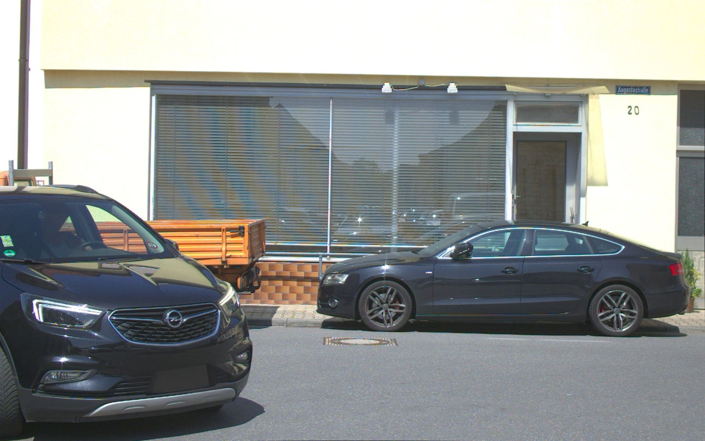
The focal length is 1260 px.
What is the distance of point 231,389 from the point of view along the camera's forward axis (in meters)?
8.03

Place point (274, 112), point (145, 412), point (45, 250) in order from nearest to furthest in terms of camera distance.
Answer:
point (145, 412), point (45, 250), point (274, 112)

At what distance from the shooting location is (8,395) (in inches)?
308

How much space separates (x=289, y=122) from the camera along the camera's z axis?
2227cm

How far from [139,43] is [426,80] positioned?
13.6ft

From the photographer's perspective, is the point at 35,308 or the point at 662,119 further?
the point at 662,119

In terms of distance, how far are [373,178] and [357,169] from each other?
0.32 m

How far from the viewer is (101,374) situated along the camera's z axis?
25.3ft

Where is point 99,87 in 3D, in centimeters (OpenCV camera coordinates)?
(-364, -185, 1826)

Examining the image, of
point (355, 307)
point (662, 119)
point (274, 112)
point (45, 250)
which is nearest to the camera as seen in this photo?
point (45, 250)

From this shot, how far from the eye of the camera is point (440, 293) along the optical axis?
15190mm

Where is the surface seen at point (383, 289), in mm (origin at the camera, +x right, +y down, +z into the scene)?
(401, 883, 15300)

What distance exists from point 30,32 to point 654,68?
900 centimetres

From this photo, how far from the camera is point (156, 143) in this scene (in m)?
18.2

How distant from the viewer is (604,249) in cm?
1551

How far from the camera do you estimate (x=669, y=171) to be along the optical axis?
1803 centimetres

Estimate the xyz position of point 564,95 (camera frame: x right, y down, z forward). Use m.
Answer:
(3.07, -1.71, 18.02)

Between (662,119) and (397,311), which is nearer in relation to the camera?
(397,311)

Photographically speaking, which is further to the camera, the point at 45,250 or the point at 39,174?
the point at 39,174

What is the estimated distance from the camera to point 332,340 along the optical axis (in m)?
13.6

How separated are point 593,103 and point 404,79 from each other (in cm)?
275

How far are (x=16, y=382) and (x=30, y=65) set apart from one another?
1119 centimetres

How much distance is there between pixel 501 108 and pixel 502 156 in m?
3.90
